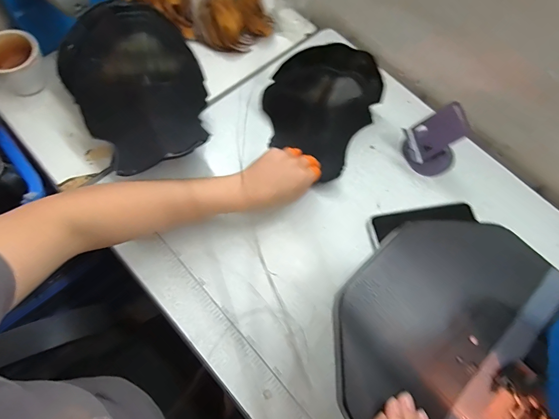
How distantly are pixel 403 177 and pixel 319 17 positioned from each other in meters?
0.340

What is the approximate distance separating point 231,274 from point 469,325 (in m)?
0.285

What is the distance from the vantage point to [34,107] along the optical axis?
0.546 metres

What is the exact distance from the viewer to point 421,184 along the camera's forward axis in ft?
1.893

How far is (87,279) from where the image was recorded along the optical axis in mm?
711

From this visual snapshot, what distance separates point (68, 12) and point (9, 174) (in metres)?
0.240

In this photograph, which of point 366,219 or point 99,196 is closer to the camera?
point 99,196

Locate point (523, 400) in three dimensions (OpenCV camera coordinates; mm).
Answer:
(193, 152, 297)

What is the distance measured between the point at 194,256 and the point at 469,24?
0.516 m

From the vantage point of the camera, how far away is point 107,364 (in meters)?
0.537

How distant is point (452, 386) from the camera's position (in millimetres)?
297

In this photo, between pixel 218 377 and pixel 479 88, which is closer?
pixel 218 377

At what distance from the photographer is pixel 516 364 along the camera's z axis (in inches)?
12.13

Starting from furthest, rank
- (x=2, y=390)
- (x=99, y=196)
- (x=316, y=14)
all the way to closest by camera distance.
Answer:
1. (x=316, y=14)
2. (x=99, y=196)
3. (x=2, y=390)

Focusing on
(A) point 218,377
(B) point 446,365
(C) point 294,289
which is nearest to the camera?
(B) point 446,365

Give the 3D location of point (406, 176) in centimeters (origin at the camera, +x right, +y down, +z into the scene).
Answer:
(20.0, -5.2, 58.0)

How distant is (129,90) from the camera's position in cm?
43.6

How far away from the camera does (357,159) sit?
57.4 cm

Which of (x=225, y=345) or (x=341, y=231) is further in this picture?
(x=341, y=231)

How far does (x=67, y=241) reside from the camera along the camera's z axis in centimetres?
34.9

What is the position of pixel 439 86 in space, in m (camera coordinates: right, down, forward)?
(0.267, -0.206, 0.618)

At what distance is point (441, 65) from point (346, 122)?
179 millimetres

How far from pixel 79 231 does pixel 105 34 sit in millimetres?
239
